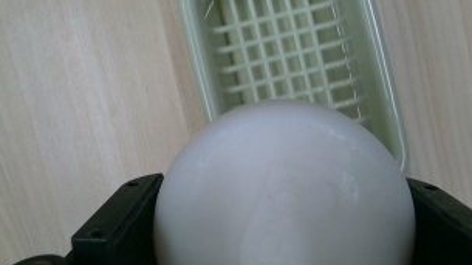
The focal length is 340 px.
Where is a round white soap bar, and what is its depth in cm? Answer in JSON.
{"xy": [285, 216], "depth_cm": 7.1}
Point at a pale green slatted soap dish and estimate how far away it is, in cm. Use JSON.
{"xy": [287, 42], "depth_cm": 16.4}
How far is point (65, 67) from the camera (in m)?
0.174
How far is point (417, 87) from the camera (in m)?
0.179
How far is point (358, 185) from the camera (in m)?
0.072
